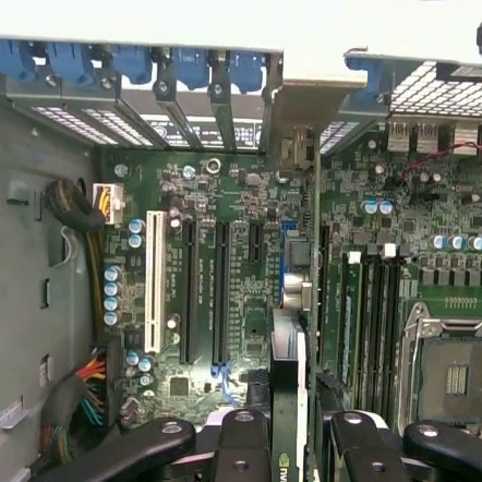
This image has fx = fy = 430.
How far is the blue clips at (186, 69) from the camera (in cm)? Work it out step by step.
True size ≈ 1.1 cm
Opposite edges: (175, 69), (208, 69)
Size in the image = 208 − 175 = 33 px
Depth = focal length × true size / size in the image = 430 × 1.1 / 33 = 14.3 cm
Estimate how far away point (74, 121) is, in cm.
19.1
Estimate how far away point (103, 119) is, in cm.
18.7
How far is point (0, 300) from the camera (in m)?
0.17
